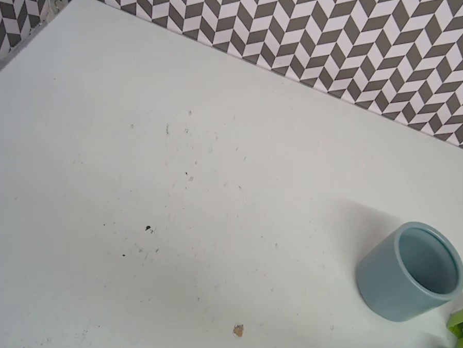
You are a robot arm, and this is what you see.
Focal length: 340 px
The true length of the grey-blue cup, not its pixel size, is 10.0 cm.
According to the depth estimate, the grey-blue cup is 32.3 cm from the camera.
